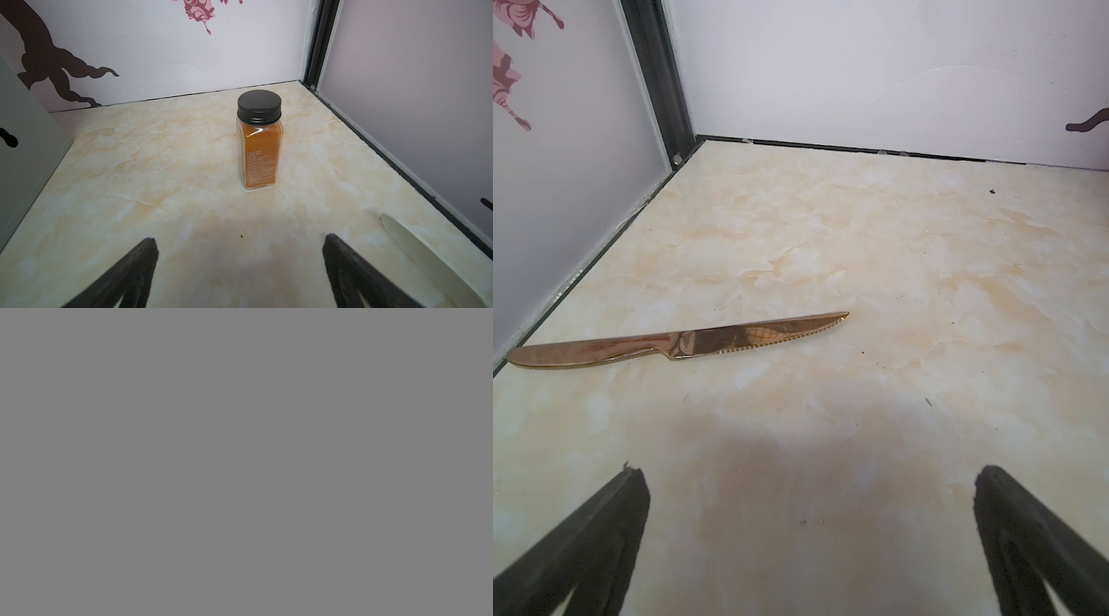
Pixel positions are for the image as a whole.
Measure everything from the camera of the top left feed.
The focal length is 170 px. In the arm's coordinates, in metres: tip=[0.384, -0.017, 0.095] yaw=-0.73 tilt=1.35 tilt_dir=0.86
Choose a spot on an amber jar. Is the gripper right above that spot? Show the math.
Amber jar: at (259, 144)
Going straight down, the gripper lands at: (243, 290)
Gap right in the image ~ 0.021 m
Gap up in the image ~ 0.092 m
Image right, in the arm's axes = (cos(yaw), sin(yaw)) = (cos(-0.73), sin(-0.73)) = (0.745, -0.667)
Image up, in the arm's axes = (-sin(yaw), cos(yaw)) = (0.667, 0.745)
Move = gap right * image right + gap up * image up = 0.021 * (0.745, -0.667) + 0.092 * (0.667, 0.745) = (0.077, 0.055) m
Goal = tip + move = (0.384, -0.017) + (0.077, 0.055) = (0.461, 0.038) m
Distance to move = sqrt(0.077**2 + 0.055**2) = 0.095 m
Lined up (within 0.02 m)? 0.095 >= 0.02, so no
